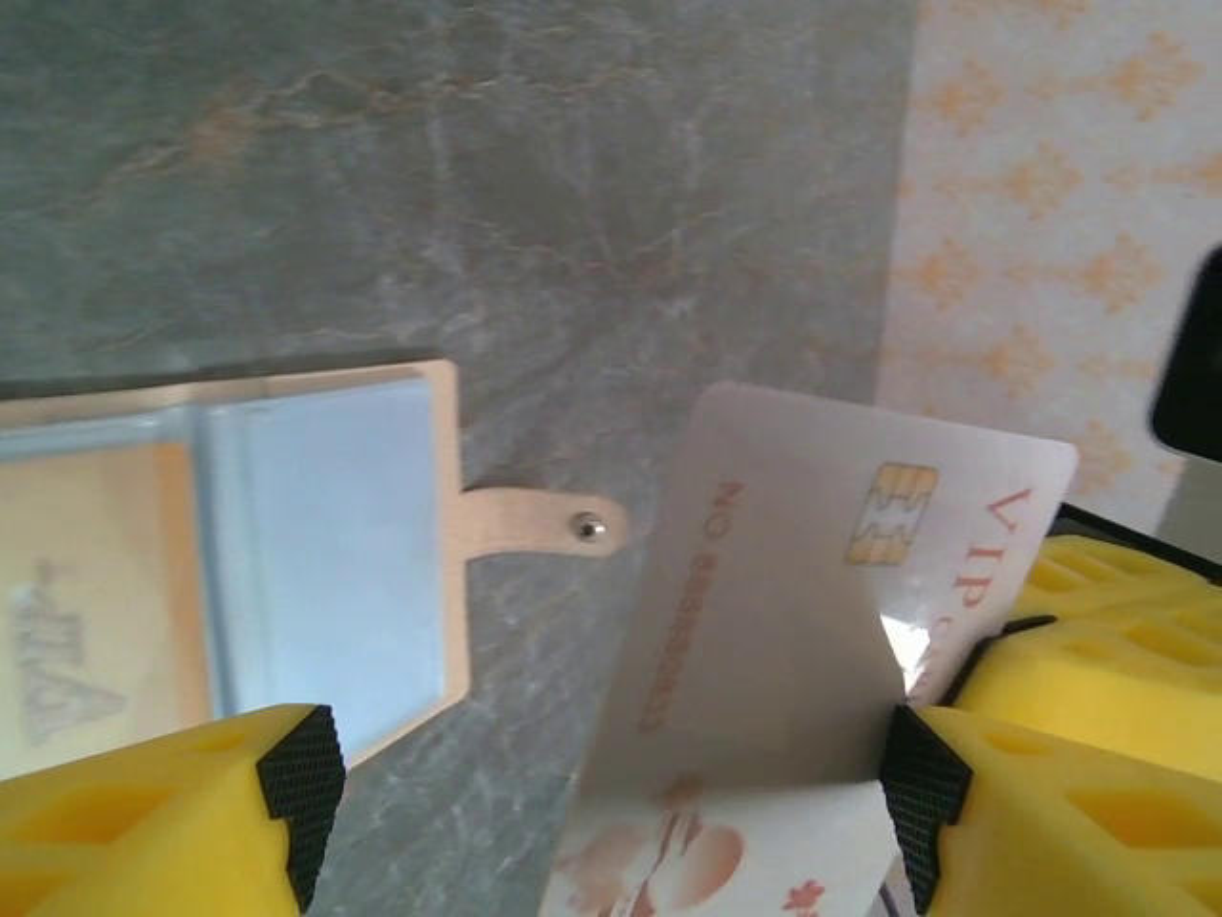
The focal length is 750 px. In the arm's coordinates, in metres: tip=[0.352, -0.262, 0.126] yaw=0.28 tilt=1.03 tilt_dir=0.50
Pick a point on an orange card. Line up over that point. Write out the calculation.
Orange card: pixel (77, 621)
Spot straight below the gripper: (611, 738)
Offset right in the picture ~ -0.017 m
Offset up in the picture ~ -0.005 m (measured in the arm's xy plane; from this camera angle, the point appears above the landing spot)
Picture right, in the arm's axes = (cos(yaw), sin(yaw)) = (cos(0.28), sin(0.28)) = (0.961, 0.276)
Picture up, in the arm's axes = (-sin(yaw), cos(yaw)) = (-0.276, 0.961)
Move = offset right * picture right + offset up * picture up = -0.017 * (0.961, 0.276) + (-0.005) * (-0.276, 0.961) = (-0.015, -0.009) m
Goal = tip + move = (0.352, -0.262) + (-0.015, -0.009) = (0.337, -0.271) m
Distance to move = sqrt((-0.015)**2 + (-0.009)**2) = 0.017 m
Lined up before the move (within 0.02 m)? 0.017 < 0.02, so yes
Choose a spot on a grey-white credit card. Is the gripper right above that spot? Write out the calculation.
Grey-white credit card: pixel (821, 612)
Spot straight below the gripper: (611, 738)
Offset right in the picture ~ 0.011 m
Offset up in the picture ~ 0.018 m
Picture right, in the arm's axes = (cos(yaw), sin(yaw)) = (cos(0.28), sin(0.28)) = (0.961, 0.276)
Picture up, in the arm's axes = (-sin(yaw), cos(yaw)) = (-0.276, 0.961)
Move = offset right * picture right + offset up * picture up = 0.011 * (0.961, 0.276) + 0.018 * (-0.276, 0.961) = (0.006, 0.020) m
Goal = tip + move = (0.352, -0.262) + (0.006, 0.020) = (0.358, -0.242) m
Distance to move = sqrt(0.006**2 + 0.020**2) = 0.021 m
Lined up (within 0.02 m)? 0.021 >= 0.02, so no
